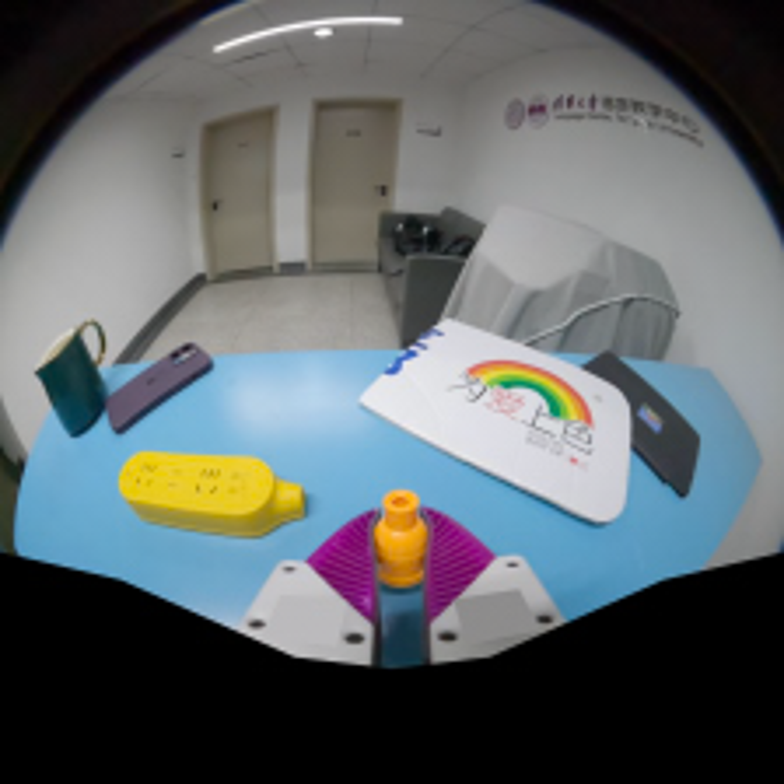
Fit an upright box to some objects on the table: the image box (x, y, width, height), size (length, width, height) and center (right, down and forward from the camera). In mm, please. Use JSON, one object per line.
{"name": "yellow power strip", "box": [119, 452, 185, 84], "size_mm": [176, 56, 34], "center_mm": [-151, 81, 192]}

